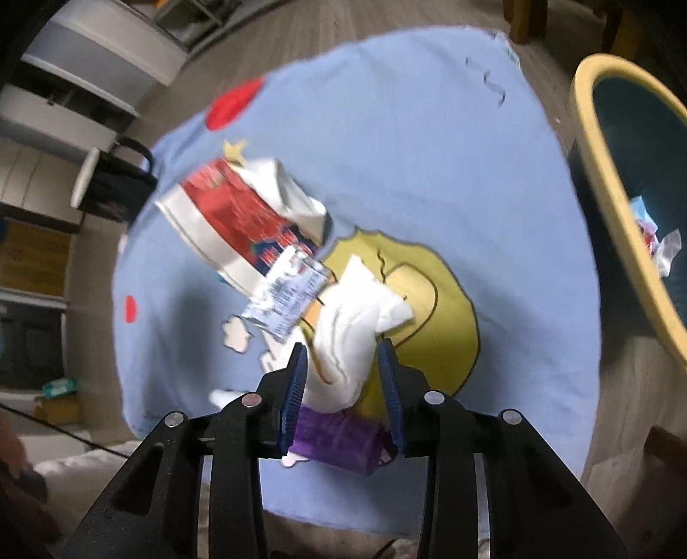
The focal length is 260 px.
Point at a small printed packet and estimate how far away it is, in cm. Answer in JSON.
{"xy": [294, 280], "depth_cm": 15.8}
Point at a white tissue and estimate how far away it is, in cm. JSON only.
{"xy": [361, 309], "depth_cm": 14.9}
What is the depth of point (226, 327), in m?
0.194
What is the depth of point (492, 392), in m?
0.116
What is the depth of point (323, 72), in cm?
19.1
